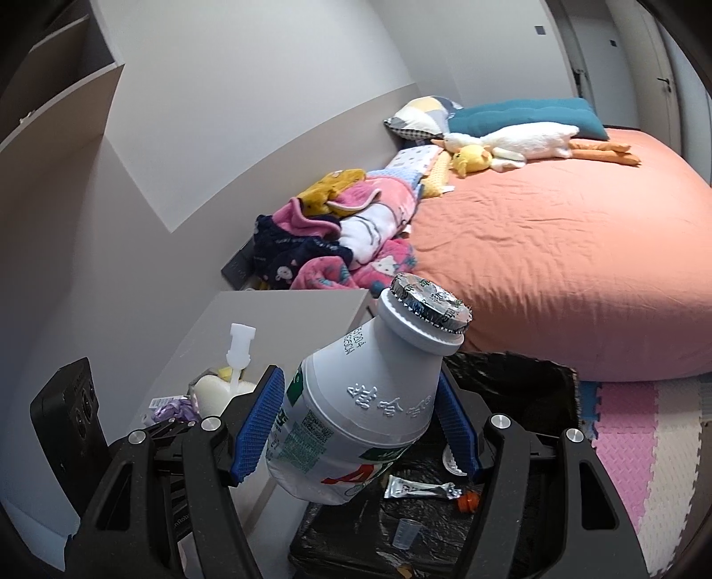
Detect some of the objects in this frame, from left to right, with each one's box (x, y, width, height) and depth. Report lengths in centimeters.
1. pink blanket: [291, 238, 125, 60], 77.4 cm
2. yellow plush toy: [297, 169, 69, 48], 75.4 cm
3. white plastic wrapper: [384, 475, 79, 25], 42.5 cm
4. yellow plush toy: [451, 144, 41, 34], 108.7 cm

